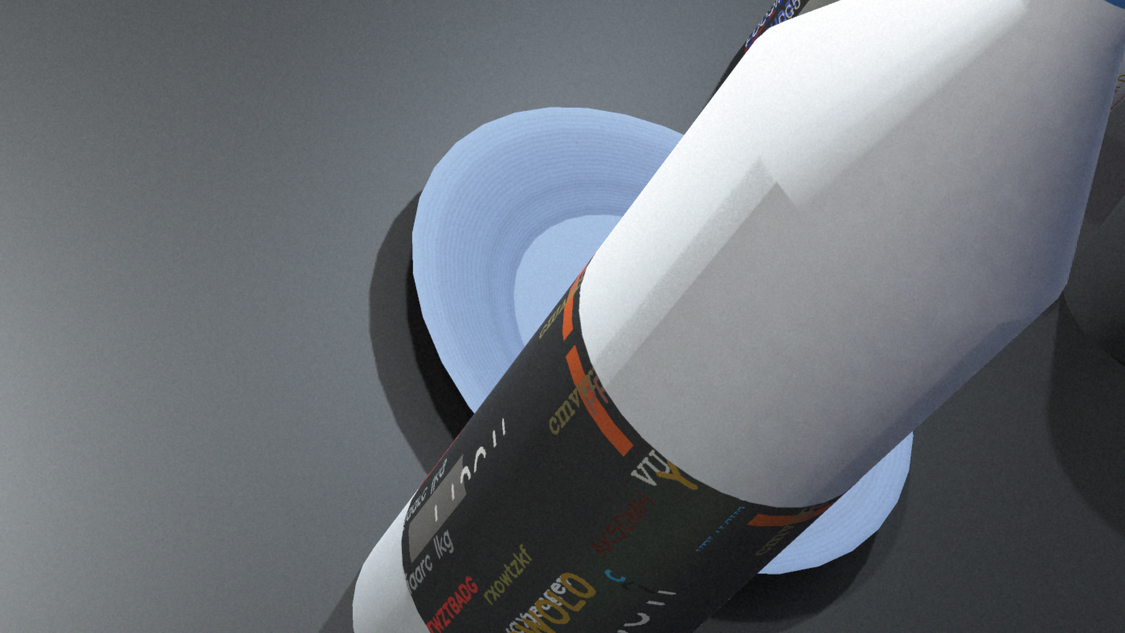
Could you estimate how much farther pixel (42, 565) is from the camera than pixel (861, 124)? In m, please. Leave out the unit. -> 0.138
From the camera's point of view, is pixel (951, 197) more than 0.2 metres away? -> yes
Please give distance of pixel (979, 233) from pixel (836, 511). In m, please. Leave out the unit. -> 0.293
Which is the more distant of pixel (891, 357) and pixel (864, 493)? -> pixel (864, 493)
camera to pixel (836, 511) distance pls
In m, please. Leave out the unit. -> 0.619
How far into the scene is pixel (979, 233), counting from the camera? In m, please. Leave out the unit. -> 0.340
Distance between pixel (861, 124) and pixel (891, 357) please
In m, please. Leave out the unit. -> 0.052
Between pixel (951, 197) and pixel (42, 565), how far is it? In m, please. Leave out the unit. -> 0.283
